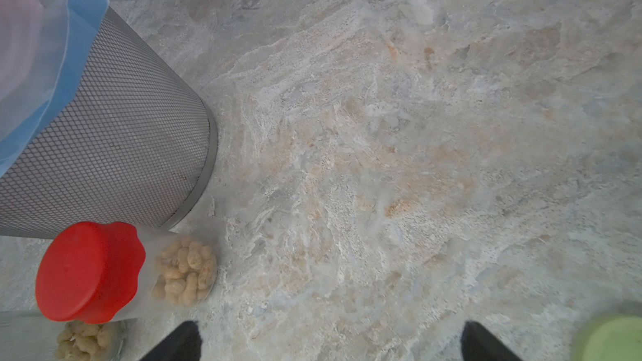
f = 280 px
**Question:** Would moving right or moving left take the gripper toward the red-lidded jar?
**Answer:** Left

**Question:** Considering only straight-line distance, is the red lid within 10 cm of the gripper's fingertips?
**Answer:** No

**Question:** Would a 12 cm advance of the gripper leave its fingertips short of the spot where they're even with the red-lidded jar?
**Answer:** No

